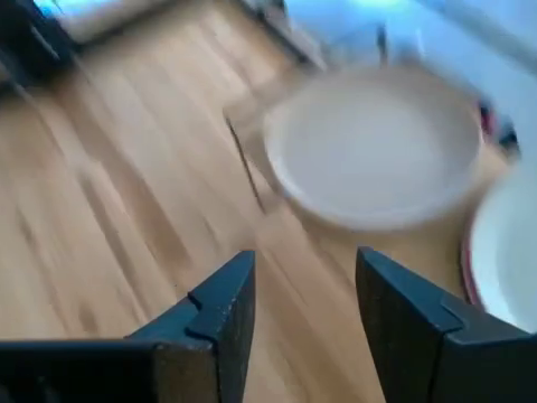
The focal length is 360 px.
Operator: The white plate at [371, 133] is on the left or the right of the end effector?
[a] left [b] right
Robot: b
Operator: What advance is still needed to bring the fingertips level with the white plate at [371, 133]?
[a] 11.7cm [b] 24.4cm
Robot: b
